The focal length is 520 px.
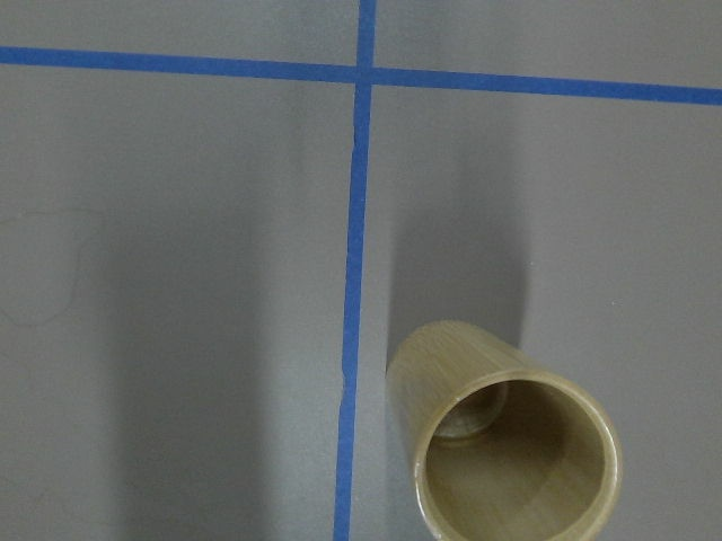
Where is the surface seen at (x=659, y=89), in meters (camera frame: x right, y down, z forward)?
(0.185, -0.112, 0.324)

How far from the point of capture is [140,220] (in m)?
0.319

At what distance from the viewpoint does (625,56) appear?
322mm

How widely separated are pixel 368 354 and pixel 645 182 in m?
0.206

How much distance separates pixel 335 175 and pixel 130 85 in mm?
134

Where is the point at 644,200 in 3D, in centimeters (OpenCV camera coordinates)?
(17.8, -4.4, 32.9)

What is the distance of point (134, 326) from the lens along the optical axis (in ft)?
1.063

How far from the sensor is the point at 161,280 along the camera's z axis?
322 mm

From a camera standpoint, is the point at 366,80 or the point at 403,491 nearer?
the point at 366,80

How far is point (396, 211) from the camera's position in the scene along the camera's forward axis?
32.4 centimetres

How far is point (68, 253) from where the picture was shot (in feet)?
1.047

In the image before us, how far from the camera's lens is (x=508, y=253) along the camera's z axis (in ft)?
1.079

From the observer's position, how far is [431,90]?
320 millimetres

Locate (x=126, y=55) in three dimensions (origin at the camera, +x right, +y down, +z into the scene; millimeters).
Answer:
(-141, -128, 312)

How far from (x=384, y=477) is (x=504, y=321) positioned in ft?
0.416

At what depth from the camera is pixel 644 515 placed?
34.5 cm

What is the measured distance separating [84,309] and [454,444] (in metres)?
0.246

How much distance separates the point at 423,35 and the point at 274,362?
222 millimetres

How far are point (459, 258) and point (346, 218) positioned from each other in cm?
7.5
